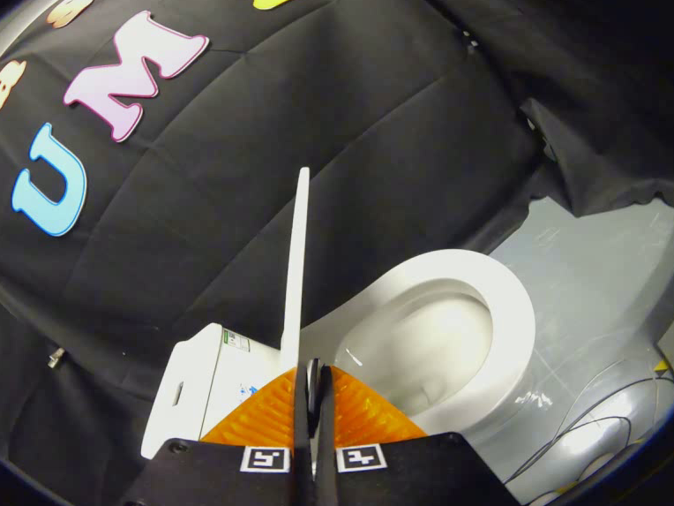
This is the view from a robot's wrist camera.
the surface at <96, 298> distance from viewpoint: 66 cm
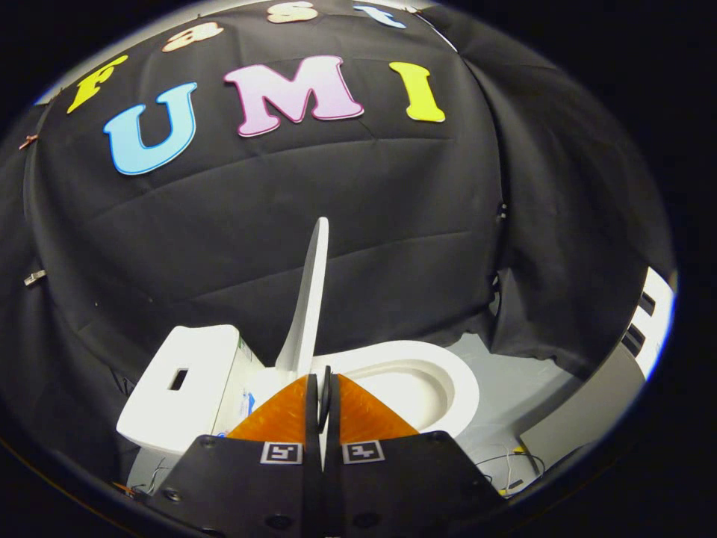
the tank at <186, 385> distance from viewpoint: 30 cm
